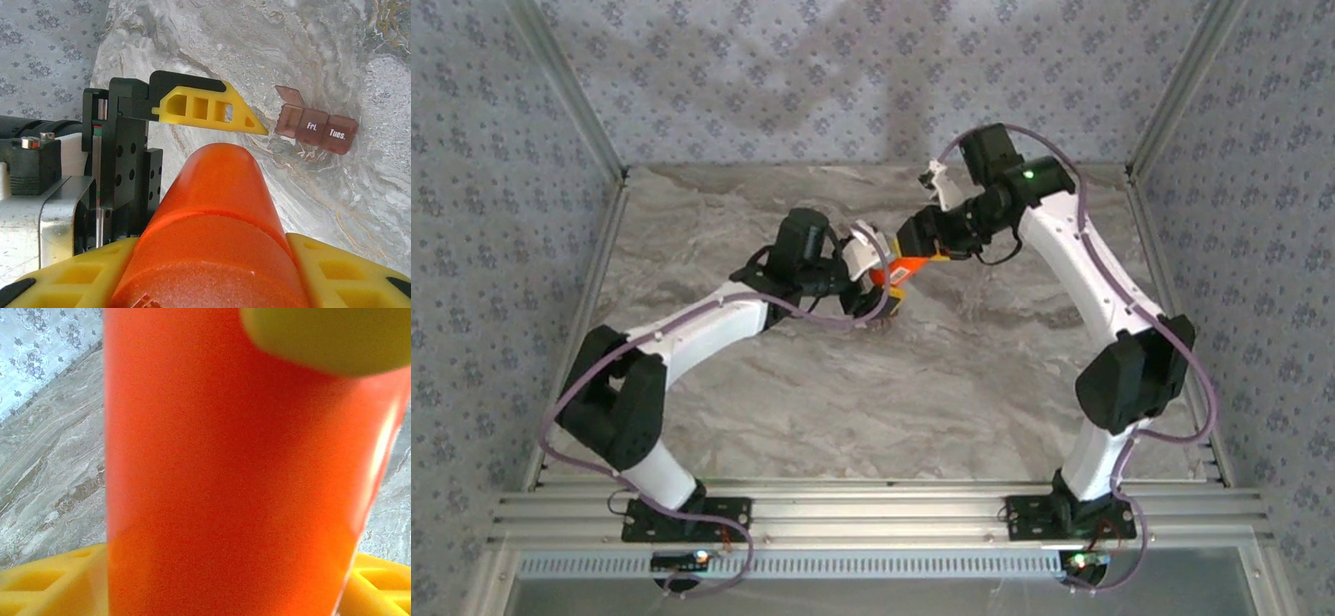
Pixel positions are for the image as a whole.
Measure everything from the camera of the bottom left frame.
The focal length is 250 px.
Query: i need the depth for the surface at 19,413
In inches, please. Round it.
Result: 18 inches
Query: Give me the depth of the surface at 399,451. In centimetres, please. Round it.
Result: 34 centimetres
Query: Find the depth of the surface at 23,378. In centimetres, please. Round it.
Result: 45 centimetres
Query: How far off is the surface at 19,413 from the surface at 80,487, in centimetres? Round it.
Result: 23 centimetres
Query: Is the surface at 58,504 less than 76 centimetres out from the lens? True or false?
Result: true
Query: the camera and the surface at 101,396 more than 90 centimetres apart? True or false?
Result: false
